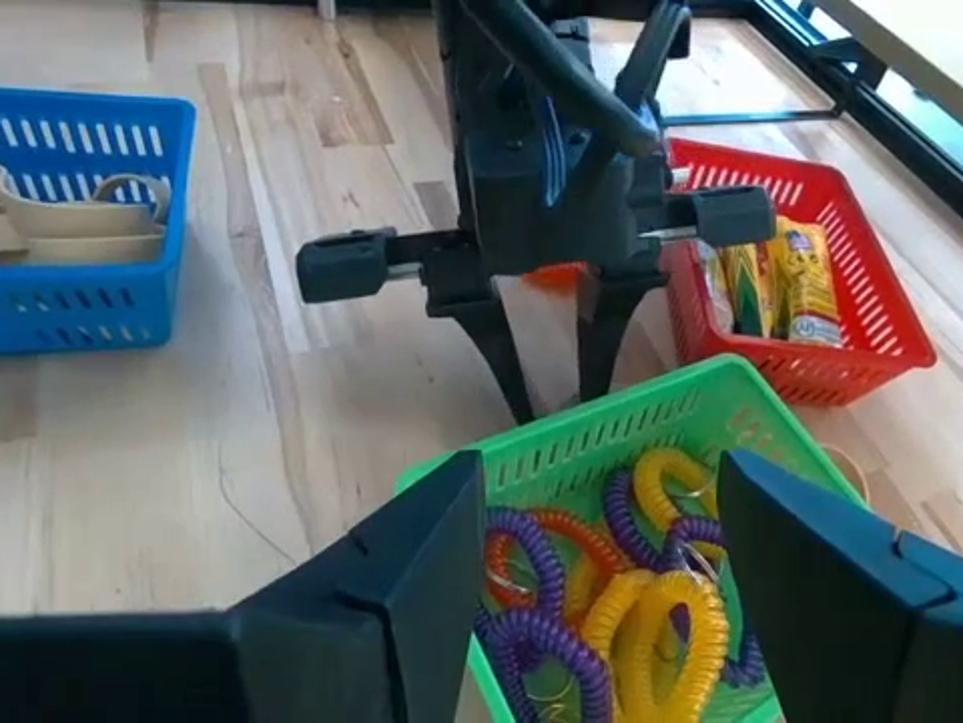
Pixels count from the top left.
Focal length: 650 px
**Suppose the right side of the image were blacked out. Would the part of the green basket located at 707,410 be hidden?**
yes

**Would turning the camera right reduce the error in centring the red basket located at 817,374?**
yes

